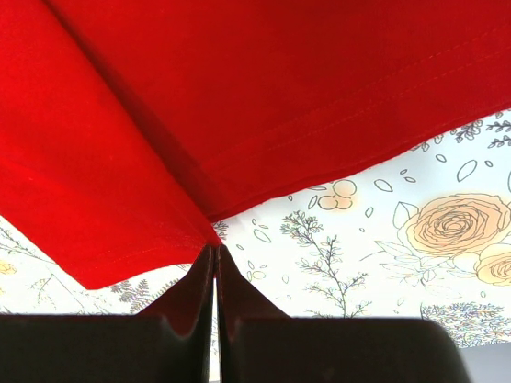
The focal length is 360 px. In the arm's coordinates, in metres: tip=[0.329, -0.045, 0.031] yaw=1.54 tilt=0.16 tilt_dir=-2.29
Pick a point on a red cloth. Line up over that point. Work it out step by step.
Red cloth: at (119, 114)
Spot straight below the gripper: (217, 228)
Error right in the image ≈ -0.036 m
Error up in the image ≈ 0.051 m
Image right, in the arm's axes = (cos(yaw), sin(yaw)) = (cos(1.54), sin(1.54)) = (0.031, 1.000)
Image up, in the arm's axes = (-sin(yaw), cos(yaw)) = (-1.000, 0.031)
Move = error right × image right + error up × image up = -0.036 × (0.031, 1.000) + 0.051 × (-1.000, 0.031) = (-0.052, -0.034) m
New position = tip + move = (0.329, -0.045) + (-0.052, -0.034) = (0.277, -0.079) m
Length of the move = √((-0.052)² + (-0.034)²) = 0.062 m
Lined up already (within 0.02 m)? 0.062 ≥ 0.02, so no
